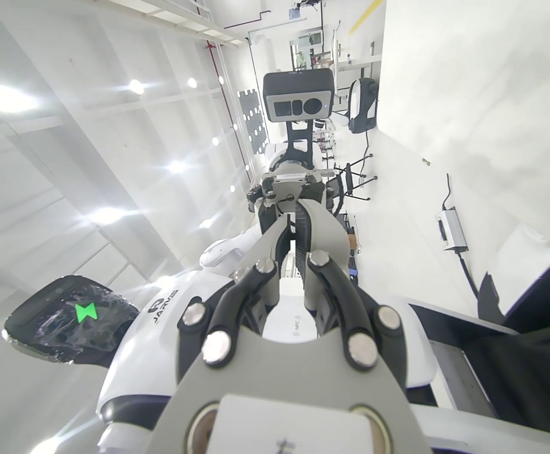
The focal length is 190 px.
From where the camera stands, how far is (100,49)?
4.220 meters

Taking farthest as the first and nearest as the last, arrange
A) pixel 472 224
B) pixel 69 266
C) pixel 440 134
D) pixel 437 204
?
1. pixel 69 266
2. pixel 437 204
3. pixel 472 224
4. pixel 440 134

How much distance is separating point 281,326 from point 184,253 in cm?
648.8

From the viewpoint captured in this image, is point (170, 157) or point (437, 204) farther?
point (170, 157)

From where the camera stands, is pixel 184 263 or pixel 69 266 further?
pixel 184 263

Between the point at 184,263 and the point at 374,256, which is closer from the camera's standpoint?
the point at 374,256

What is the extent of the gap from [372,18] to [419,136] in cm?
339.3

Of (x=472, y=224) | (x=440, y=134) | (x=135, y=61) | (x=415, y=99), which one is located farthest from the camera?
(x=135, y=61)

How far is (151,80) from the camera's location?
16.764 feet

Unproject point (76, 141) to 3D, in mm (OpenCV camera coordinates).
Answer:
(-4472, -1470, 3981)

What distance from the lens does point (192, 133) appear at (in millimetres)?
5952

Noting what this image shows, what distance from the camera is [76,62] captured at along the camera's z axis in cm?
389.5

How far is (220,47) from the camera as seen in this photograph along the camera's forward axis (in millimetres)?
6612

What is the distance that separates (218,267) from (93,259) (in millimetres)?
5563

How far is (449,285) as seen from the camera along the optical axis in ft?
4.547

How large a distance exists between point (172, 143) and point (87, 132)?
169.7 centimetres

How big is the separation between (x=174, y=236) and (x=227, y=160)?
3.255 meters

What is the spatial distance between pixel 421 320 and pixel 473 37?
1.917ft

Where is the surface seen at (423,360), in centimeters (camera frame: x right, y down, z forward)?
(22.1, 24.7, 32.2)

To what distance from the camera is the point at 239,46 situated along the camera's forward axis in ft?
21.464

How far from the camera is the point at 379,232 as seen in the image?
115.52 inches

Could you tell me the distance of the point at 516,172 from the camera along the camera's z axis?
18.5 cm

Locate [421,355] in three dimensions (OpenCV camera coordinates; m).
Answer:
(0.221, 0.243, 0.326)
